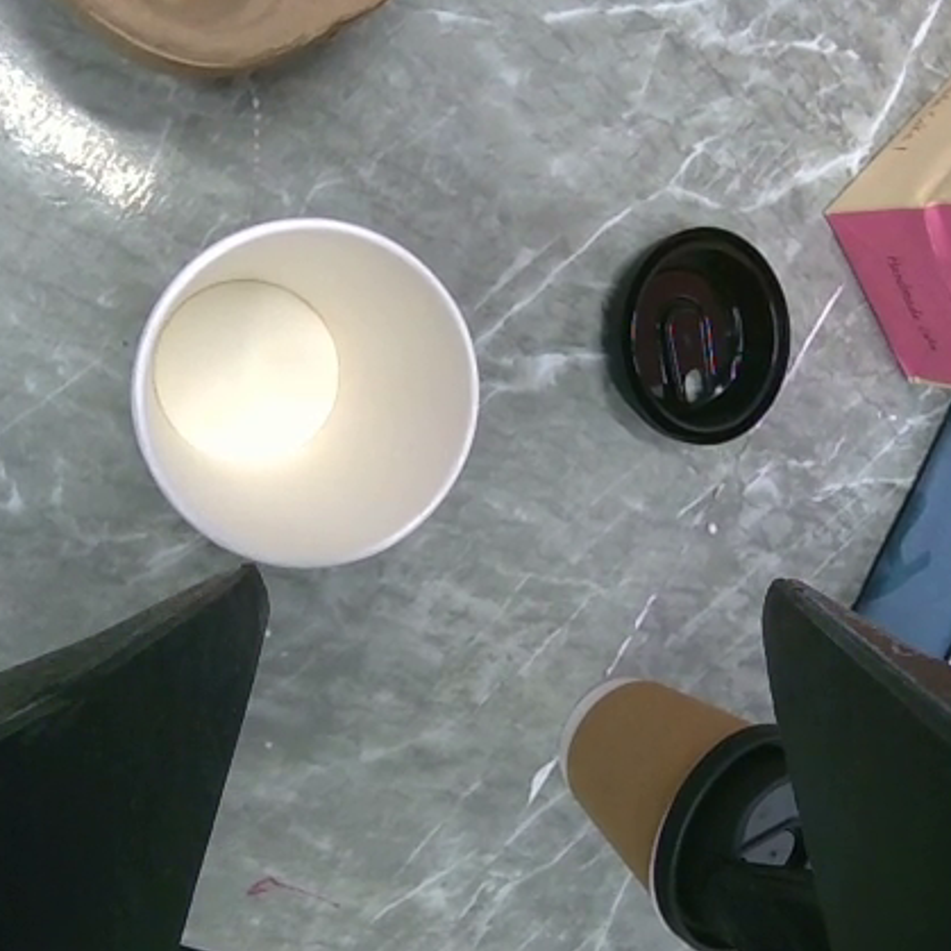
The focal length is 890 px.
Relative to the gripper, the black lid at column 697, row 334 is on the right.
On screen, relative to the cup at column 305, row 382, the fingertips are lower.
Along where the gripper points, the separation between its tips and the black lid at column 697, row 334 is 21.9 cm.
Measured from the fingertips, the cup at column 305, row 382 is 18.8 cm away.
